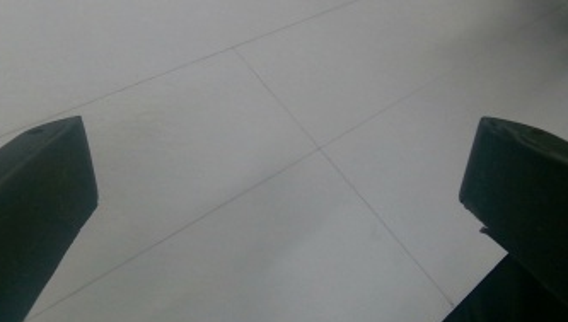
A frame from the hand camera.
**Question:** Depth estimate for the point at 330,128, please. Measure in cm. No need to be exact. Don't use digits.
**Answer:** twenty-three centimetres

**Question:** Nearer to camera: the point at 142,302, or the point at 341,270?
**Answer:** the point at 142,302

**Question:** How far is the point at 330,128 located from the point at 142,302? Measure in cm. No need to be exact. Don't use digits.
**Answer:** fourteen centimetres

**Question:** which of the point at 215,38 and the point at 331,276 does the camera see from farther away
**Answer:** the point at 215,38

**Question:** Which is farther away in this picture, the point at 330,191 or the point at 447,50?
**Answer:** the point at 447,50

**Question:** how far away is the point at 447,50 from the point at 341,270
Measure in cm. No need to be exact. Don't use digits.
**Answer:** twenty centimetres

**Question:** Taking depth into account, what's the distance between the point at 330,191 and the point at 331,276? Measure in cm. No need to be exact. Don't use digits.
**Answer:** five centimetres

